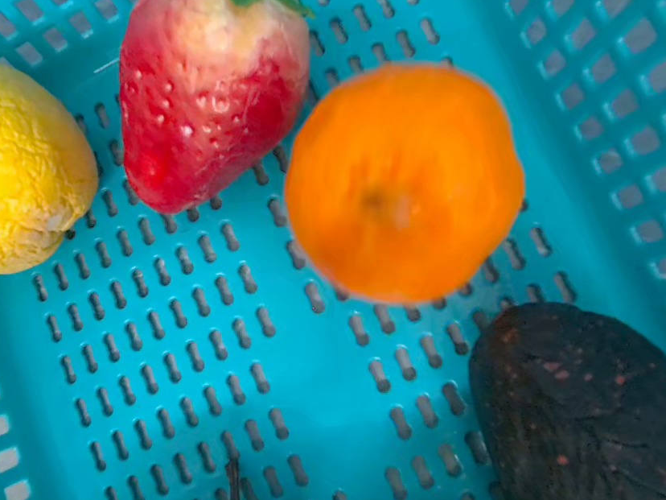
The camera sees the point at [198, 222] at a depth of 0.189 metres.
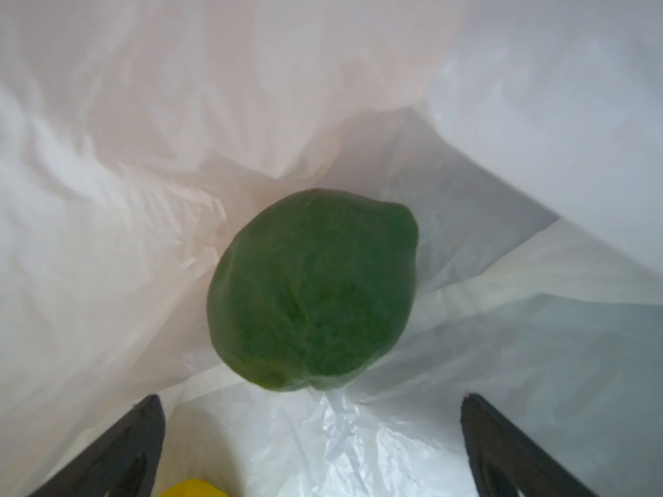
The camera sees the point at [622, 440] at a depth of 0.109 metres.
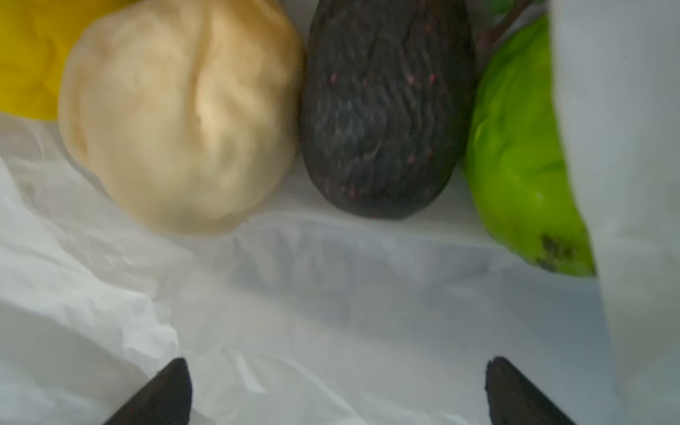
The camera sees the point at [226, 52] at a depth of 0.100 metres.
